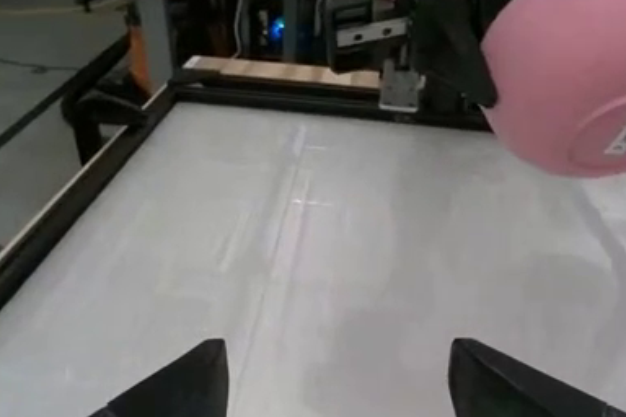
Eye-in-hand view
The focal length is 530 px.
Relative to my fingertips, how far to the side is the pink bowl at column 617, row 49, in mm?
=> Right 155 mm
Where along the depth axis is the pink bowl at column 617, row 49, counting from the camera, in mm?
=> 265 mm
Is moving up or moving down in the wrist cam view what aims the gripper at the pink bowl at column 617, row 49?
=> Up
